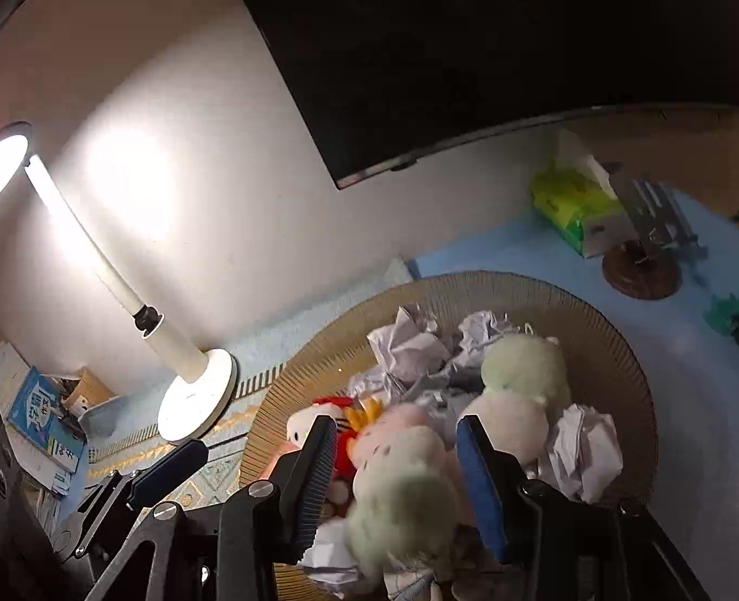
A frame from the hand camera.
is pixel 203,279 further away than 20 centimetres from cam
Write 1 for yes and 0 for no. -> 1
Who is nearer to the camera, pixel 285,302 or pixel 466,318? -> Pixel 466,318 is nearer.
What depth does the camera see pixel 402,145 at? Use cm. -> Looks like 26.3 centimetres.
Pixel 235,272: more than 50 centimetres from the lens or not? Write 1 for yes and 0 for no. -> 0
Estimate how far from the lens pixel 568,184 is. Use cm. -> Close to 33.5 centimetres.
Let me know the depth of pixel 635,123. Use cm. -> About 32.1 centimetres.
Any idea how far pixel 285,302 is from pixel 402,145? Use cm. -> Close to 27.6 centimetres.
